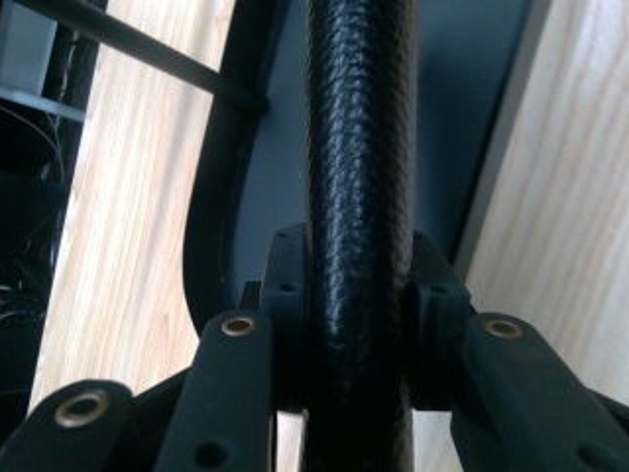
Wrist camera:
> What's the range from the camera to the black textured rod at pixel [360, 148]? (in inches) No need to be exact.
3
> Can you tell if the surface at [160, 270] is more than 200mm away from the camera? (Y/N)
Y.
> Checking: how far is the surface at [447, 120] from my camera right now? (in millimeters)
192
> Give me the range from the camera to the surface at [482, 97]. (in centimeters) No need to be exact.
18
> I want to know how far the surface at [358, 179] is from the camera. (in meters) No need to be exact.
0.08
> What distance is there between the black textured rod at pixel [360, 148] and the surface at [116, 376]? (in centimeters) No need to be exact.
32
